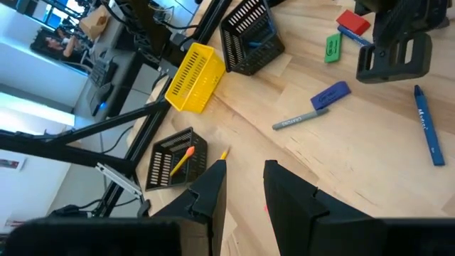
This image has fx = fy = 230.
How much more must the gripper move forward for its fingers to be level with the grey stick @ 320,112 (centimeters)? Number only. 21.4
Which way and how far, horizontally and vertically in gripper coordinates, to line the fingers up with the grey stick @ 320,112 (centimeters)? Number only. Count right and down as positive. (12.1, 3.5)
